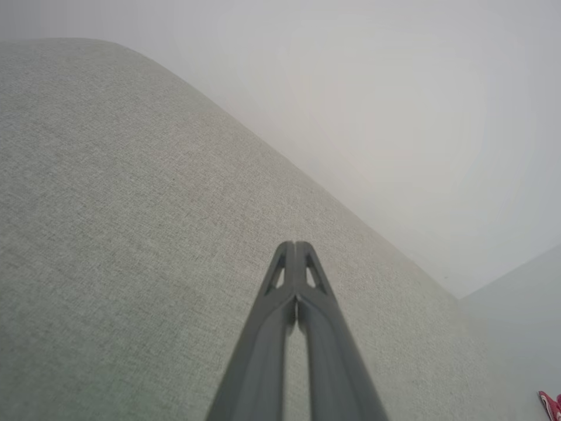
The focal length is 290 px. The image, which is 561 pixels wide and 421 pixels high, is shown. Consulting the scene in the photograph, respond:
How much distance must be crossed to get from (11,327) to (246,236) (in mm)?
160

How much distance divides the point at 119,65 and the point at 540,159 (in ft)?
2.409

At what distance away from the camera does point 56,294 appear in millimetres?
156

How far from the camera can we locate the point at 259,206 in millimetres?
304

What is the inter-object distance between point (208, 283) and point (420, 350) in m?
0.242

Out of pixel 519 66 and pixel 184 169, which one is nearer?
pixel 184 169

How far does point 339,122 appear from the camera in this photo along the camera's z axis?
580 mm

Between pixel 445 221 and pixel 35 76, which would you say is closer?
pixel 35 76

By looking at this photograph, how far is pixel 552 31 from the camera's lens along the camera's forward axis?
1.290 feet

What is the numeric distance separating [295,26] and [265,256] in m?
0.439

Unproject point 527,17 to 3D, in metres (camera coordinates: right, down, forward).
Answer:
(0.379, -0.298, 0.395)

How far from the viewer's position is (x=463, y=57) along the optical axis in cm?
45.5

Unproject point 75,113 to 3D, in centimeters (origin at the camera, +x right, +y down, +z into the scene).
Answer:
(-17.4, -8.3, 24.8)

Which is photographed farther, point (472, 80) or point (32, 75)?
point (472, 80)

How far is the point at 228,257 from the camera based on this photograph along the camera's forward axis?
234mm

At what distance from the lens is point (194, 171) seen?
28.1 cm

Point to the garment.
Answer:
(557, 406)

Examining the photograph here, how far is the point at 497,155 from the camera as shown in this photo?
1.774 feet
